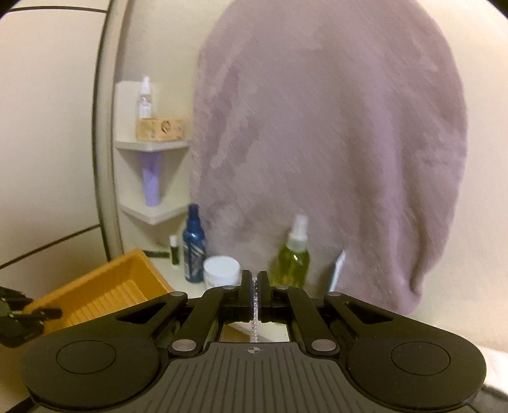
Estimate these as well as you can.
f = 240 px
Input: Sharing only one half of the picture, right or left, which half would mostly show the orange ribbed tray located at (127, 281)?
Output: Left.
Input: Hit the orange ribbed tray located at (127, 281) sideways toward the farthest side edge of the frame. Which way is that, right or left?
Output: Right.
